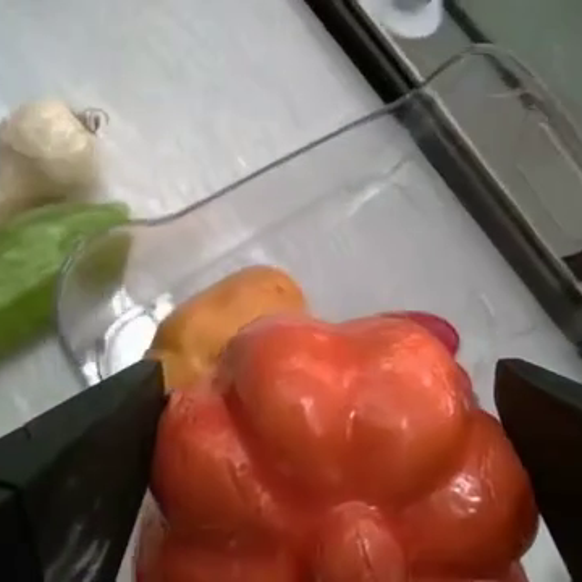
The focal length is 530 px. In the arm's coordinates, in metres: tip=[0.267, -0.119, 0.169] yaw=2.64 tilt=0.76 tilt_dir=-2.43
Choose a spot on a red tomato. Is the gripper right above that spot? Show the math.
Red tomato: at (345, 435)
Going straight down, the gripper lands at: (331, 385)
Offset right in the image ~ -0.009 m (measured in the arm's xy plane; from this camera angle, the point appears right of the landing spot)
Offset up in the image ~ -0.012 m
Image right, in the arm's axes = (cos(yaw), sin(yaw)) = (cos(2.64), sin(2.64)) = (-0.877, 0.481)
Image up, in the arm's axes = (-sin(yaw), cos(yaw)) = (-0.481, -0.877)
Move = offset right * image right + offset up * image up = -0.009 * (-0.877, 0.481) + (-0.012) * (-0.481, -0.877) = (0.014, 0.006) m
New position = tip + move = (0.267, -0.119) + (0.014, 0.006) = (0.281, -0.113) m
Length of the move = sqrt(0.014**2 + 0.006**2) = 0.015 m
Lined up (within 0.02 m)? 0.015 < 0.02, so yes
